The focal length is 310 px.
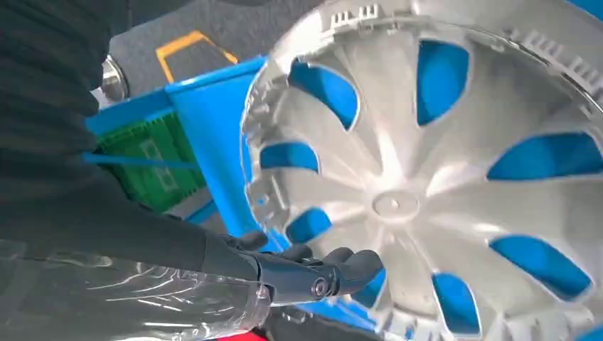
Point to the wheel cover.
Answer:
[398,206]

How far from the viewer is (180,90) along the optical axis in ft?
1.48

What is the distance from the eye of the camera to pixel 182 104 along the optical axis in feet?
1.53

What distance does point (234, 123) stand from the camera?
0.43 metres

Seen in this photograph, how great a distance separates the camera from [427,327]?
0.36 metres

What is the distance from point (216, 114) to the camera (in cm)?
43.7

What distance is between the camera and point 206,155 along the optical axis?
0.50 m
